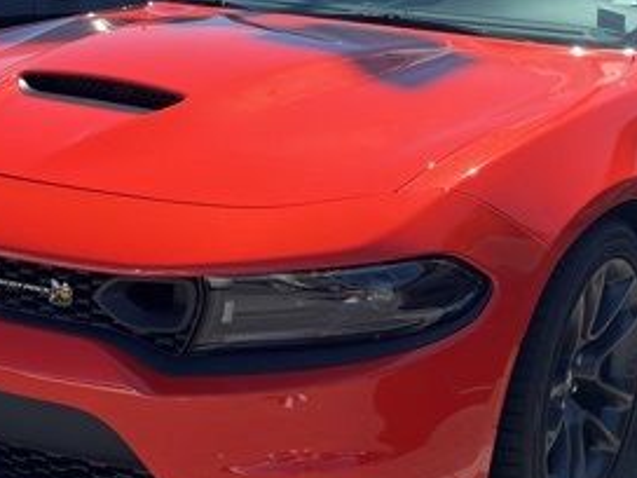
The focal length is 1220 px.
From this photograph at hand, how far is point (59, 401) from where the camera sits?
219cm

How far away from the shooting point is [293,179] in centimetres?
229

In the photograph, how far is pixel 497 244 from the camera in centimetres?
229

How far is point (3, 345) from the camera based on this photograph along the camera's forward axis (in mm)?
2237

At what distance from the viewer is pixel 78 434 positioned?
2204 millimetres

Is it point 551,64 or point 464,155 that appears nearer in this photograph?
point 464,155

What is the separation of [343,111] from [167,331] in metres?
0.66

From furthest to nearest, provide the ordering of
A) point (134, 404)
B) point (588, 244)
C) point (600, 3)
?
point (600, 3), point (588, 244), point (134, 404)

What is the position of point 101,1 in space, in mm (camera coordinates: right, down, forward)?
(-934, -1031, 5394)

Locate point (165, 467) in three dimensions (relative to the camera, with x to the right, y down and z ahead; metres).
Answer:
(-0.27, 0.40, 2.17)

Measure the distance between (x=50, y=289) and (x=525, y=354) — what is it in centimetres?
92

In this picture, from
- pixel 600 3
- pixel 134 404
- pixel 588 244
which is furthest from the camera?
pixel 600 3

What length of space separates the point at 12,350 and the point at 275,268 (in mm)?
498

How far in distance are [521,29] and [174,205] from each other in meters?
1.38

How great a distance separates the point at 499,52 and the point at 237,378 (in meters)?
1.30

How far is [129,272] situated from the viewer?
2.15 metres

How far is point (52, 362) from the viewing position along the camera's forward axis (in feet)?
7.18

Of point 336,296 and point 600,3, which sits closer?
point 336,296

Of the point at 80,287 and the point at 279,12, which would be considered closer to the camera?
the point at 80,287

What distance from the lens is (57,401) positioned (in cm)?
219

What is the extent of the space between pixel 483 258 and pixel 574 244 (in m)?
0.37

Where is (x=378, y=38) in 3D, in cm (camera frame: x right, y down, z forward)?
(16, -52, 318)

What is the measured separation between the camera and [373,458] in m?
2.19
